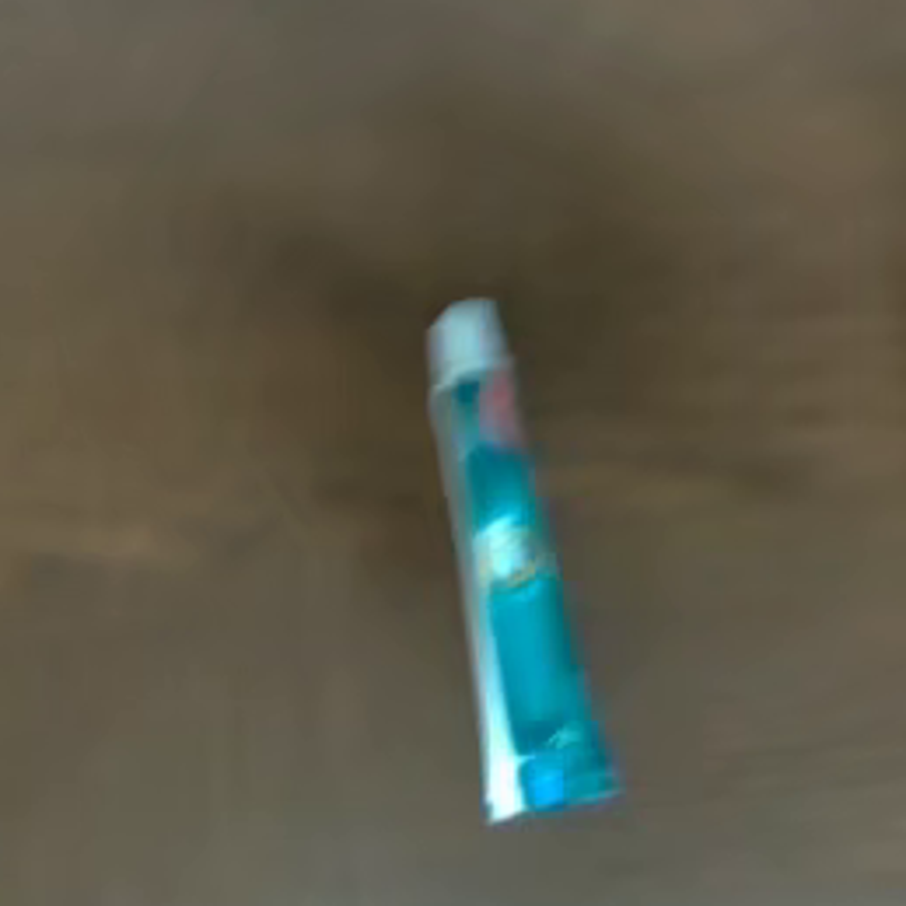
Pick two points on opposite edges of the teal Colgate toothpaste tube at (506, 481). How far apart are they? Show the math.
True span ≈ 14.8 cm
Endpoints: (482, 302), (552, 805)
Span in pixels = √((552 - 482)² + (805 - 302)²) = 508 px
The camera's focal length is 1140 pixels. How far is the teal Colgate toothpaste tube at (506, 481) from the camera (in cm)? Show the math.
Depth = focal length × true span / span in pixels = 1140 × 14.8 / 508 = 33.2 cm
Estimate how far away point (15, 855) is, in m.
0.32
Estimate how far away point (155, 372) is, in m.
0.36
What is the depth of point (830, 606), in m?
0.33
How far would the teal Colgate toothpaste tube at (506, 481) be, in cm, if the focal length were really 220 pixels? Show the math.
Depth = focal length × true span / span in pixels = 220 × 14.8 / 508 = 6.4 cm
